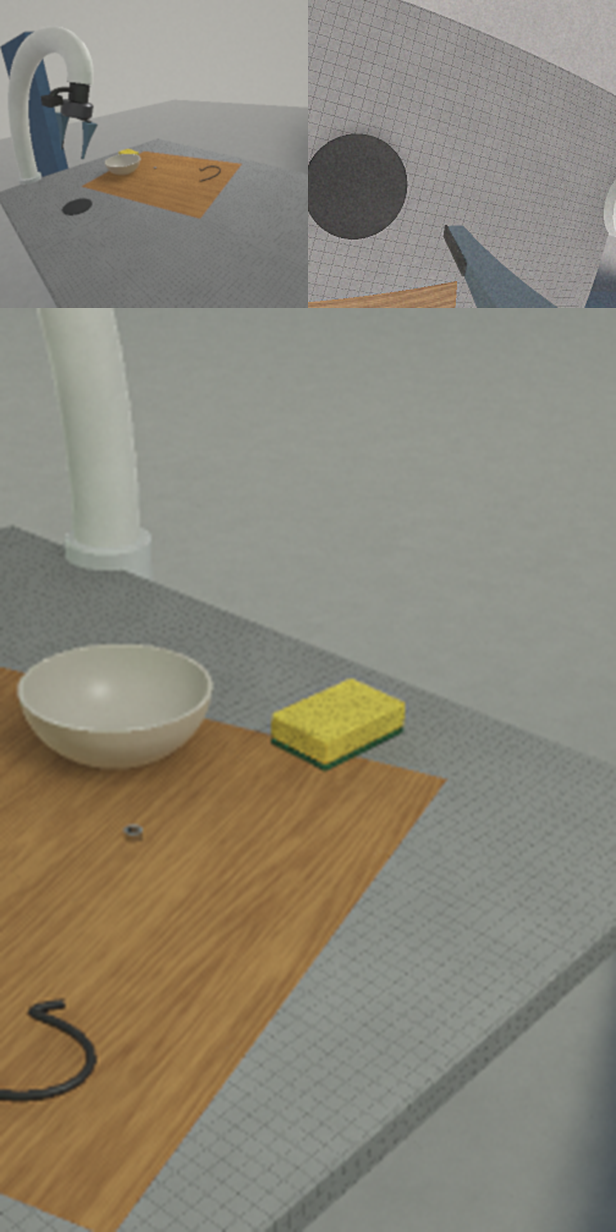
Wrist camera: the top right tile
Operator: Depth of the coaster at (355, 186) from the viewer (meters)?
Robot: 0.345 meters
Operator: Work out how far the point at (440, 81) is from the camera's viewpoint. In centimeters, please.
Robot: 38.4 centimeters
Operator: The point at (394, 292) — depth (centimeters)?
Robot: 37.9 centimeters
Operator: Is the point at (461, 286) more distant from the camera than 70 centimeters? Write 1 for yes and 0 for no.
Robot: 0
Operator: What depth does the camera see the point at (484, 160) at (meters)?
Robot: 0.416 meters
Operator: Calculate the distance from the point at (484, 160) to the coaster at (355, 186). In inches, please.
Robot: 5.5 inches
